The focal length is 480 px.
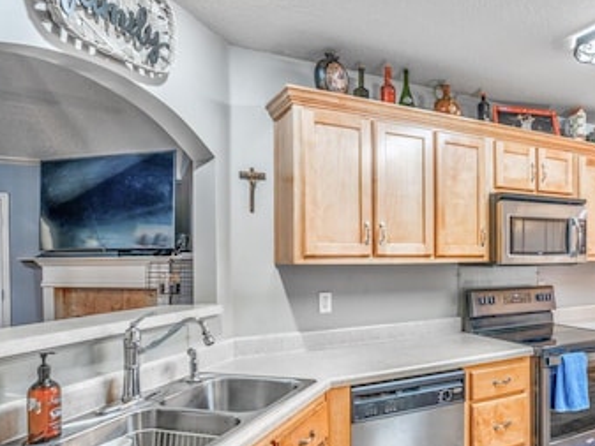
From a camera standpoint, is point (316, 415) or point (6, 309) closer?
point (316, 415)

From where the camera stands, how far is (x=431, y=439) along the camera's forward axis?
2078mm

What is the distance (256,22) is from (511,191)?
169 centimetres

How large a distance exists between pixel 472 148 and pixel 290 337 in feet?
4.93

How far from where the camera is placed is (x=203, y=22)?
243 centimetres

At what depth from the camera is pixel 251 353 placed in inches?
100

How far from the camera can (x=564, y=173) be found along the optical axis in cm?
297

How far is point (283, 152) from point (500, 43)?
125cm

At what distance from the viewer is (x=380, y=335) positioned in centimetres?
278

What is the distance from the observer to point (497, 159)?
277 centimetres

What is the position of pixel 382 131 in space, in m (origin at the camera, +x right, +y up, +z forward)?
(0.46, 0.48, 2.52)

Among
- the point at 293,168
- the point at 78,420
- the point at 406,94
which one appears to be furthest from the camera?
the point at 406,94

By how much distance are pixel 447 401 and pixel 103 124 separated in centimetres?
311

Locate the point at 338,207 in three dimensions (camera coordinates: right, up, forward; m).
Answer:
(0.22, 0.07, 2.42)

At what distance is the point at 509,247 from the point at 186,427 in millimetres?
1996

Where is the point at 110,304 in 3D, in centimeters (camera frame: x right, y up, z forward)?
(-134, -63, 390)

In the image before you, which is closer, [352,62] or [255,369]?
[255,369]

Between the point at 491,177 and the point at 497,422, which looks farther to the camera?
the point at 491,177

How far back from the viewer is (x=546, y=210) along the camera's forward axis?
9.18 ft

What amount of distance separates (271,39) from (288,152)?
586 mm

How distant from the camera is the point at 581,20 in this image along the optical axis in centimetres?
208

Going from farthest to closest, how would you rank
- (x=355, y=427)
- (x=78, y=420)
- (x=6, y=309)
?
(x=6, y=309) → (x=355, y=427) → (x=78, y=420)

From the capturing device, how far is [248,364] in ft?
7.70
